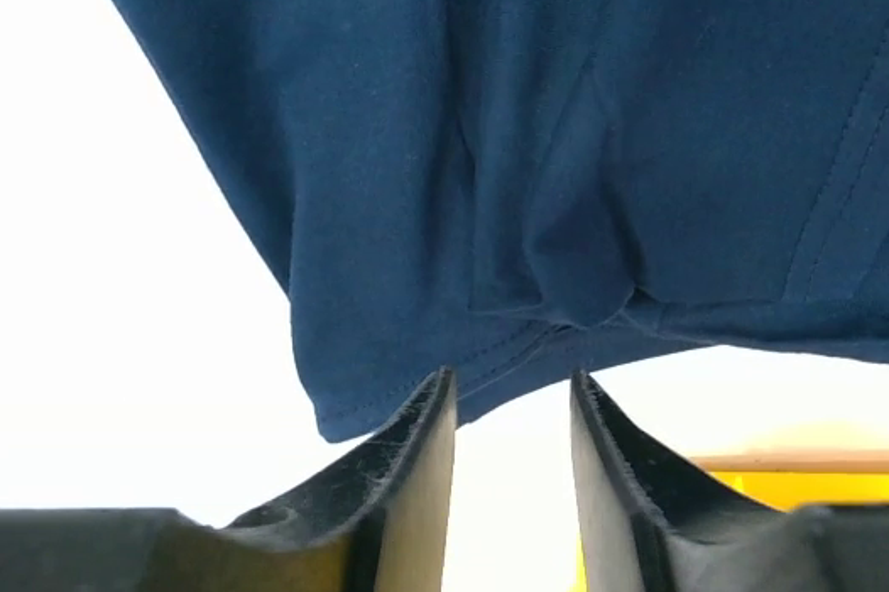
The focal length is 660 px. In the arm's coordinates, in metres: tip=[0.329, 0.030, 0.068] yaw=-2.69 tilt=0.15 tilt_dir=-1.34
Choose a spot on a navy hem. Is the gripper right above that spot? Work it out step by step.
Navy hem: pixel (585, 305)
Spot straight below the gripper: (506, 278)
Offset right in the picture ≈ 0.021 m
Offset up in the picture ≈ -0.003 m
Picture right, in the arm's axes = (cos(yaw), sin(yaw)) = (cos(-2.69), sin(-2.69)) = (-0.900, -0.436)
Picture up, in the arm's axes = (-sin(yaw), cos(yaw)) = (0.436, -0.900)
Move = offset right × picture right + offset up × picture up = 0.021 × (-0.900, -0.436) + (-0.003) × (0.436, -0.900) = (-0.020, -0.006) m
New position = tip + move = (0.329, 0.030) + (-0.020, -0.006) = (0.309, 0.024) m
Length of the move = √((-0.020)² + (-0.006)²) = 0.021 m
Lined up (within 0.02 m)? 0.021 ≥ 0.02, so no
